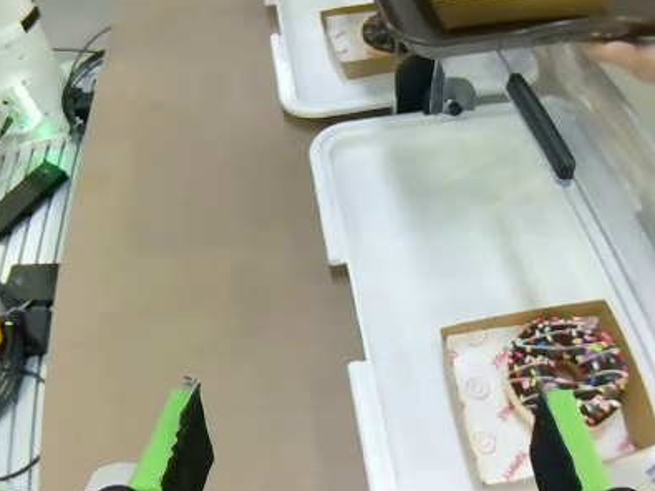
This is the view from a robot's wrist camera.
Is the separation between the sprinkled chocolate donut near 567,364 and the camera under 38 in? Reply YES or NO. YES.
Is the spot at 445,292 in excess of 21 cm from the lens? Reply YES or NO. YES.
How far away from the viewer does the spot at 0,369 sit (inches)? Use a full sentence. Looking through the camera, the spot at 0,369 is about 25.7 in away.
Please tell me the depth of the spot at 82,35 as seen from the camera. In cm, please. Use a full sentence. The spot at 82,35 is at a depth of 257.4 cm.
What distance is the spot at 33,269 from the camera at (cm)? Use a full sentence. Measured from the camera, the spot at 33,269 is 74.8 cm away.
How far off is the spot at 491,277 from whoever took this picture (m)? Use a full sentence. In camera coordinates, the spot at 491,277 has a depth of 0.515 m.
